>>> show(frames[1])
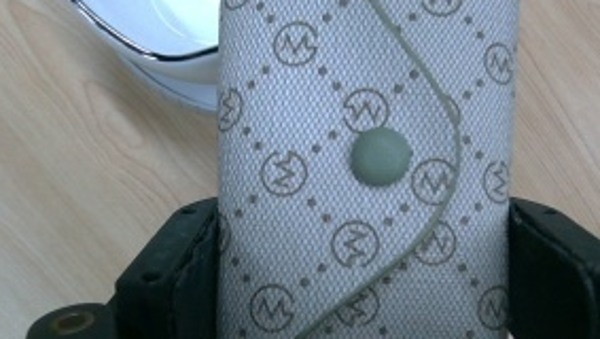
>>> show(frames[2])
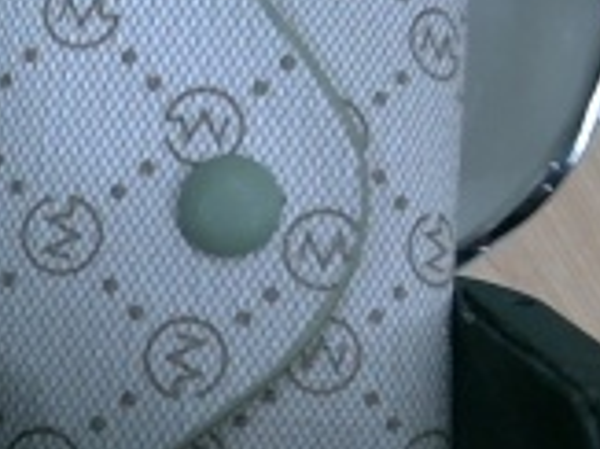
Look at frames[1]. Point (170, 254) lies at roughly 0.07 metres from the camera.
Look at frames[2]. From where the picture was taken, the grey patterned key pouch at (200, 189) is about 0.08 metres away.
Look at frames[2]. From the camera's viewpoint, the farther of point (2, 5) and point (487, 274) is point (487, 274).
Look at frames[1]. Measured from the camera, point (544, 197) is 0.28 metres away.
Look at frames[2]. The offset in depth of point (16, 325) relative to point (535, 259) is -0.19 metres.
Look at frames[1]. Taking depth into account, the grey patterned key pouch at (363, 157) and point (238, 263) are 0.03 metres apart.
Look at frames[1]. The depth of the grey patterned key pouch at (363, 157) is 0.08 metres.
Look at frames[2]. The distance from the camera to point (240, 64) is 0.08 metres.
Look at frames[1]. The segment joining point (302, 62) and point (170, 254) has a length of 0.04 metres.
